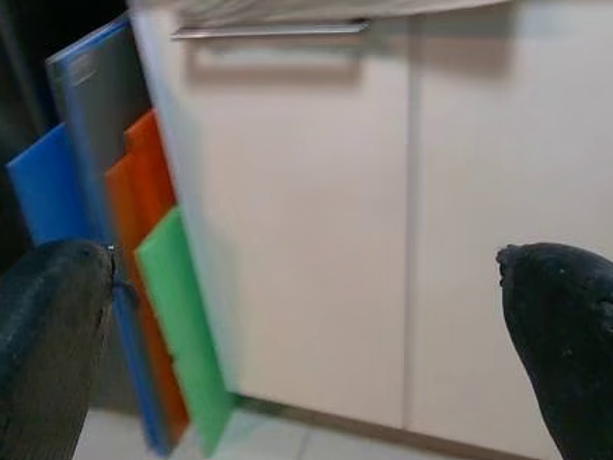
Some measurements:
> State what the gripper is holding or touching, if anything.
Nothing; it is open and empty.
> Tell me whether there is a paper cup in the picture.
No, there is no paper cup in view.
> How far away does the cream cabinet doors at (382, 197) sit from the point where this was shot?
0.621 meters
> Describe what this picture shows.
Two dark gripper fingers frame a view of a cream cabinet with a metal handle, with blue, orange and green flat panels leaning beside it on a light tiled floor.
